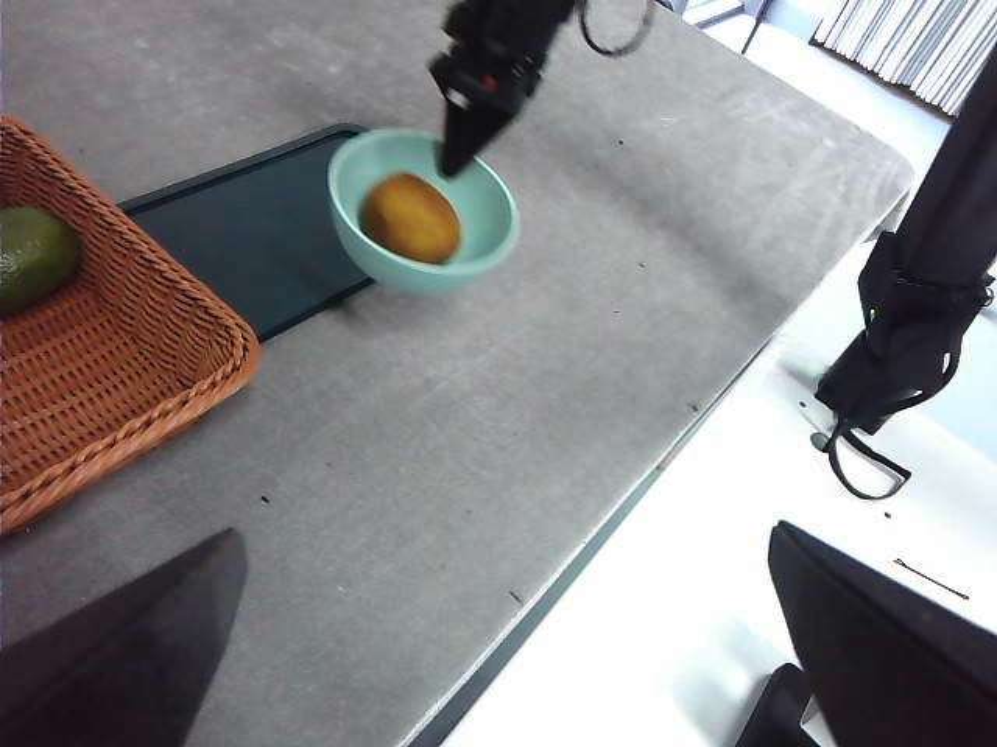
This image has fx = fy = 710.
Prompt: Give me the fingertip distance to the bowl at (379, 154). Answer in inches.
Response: approximately 17.5 inches

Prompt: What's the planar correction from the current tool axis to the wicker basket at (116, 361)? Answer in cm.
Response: left: 24.5 centimeters, then down: 7.5 centimeters

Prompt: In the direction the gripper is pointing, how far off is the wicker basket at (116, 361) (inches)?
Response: approximately 12.2 inches

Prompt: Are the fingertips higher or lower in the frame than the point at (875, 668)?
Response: higher

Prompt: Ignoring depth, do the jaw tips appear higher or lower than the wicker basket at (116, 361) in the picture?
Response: lower

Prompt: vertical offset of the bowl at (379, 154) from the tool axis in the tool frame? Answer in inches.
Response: up: 1.6 inches

